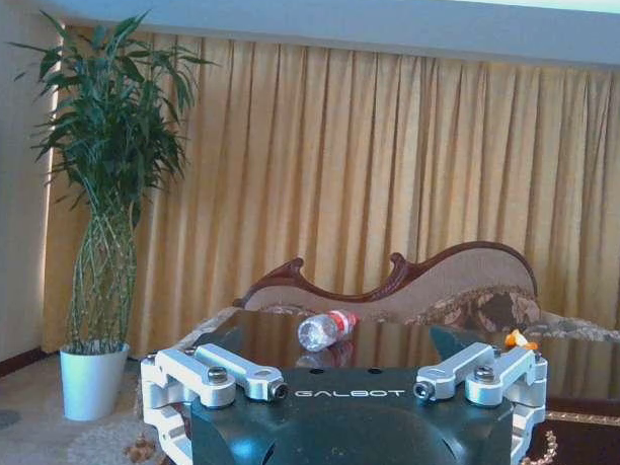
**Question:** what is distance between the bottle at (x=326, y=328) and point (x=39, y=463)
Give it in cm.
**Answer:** Roughly 171.3 cm

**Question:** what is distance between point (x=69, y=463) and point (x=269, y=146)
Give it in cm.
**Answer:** Roughly 209.6 cm

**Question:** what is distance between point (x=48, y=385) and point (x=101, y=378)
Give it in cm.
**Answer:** Roughly 62.7 cm

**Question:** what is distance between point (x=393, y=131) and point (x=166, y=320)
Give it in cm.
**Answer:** Roughly 206.8 cm

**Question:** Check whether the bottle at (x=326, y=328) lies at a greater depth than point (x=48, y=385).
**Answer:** No

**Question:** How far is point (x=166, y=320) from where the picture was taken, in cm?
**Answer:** Roughly 279.8 cm

